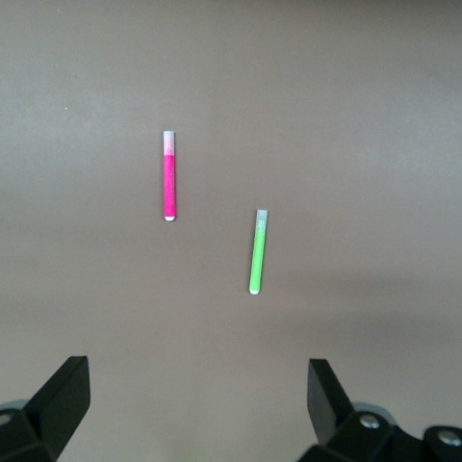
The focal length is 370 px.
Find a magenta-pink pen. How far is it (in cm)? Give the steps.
Position in the image: (168, 135)
Opposite edges: (168, 131), (169, 220)
Apparent span = √((169 − 168)² + (220 − 131)²) = 89 px
Real span ≈ 13.3 cm
Depth = focal length × real span ÷ apparent span = 370 × 13.3 ÷ 89 = 55.3 cm
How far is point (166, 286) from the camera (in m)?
0.589
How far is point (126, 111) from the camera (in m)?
0.552
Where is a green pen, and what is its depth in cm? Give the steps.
Position in the image: (262, 214)
Opposite edges: (254, 294), (262, 209)
Apparent span = √((262 − 254)² + (294 − 209)²) = 85 px
Real span ≈ 13.3 cm
Depth = focal length × real span ÷ apparent span = 370 × 13.3 ÷ 85 = 57.9 cm
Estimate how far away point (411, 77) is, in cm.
55.2
